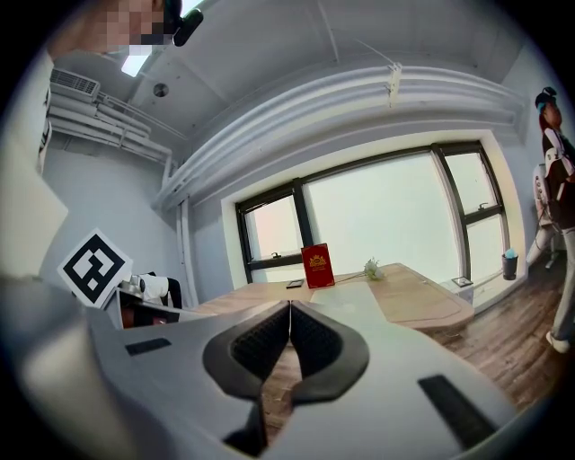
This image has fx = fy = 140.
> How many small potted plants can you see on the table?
One
> I want to know how far the folder at pixel (351, 294) is from the camera. [centimetres]
46.4 cm
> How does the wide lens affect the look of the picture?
It bends straight lines into curves and leaves the corners dark.
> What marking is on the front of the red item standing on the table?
A gold emblem with gold lettering
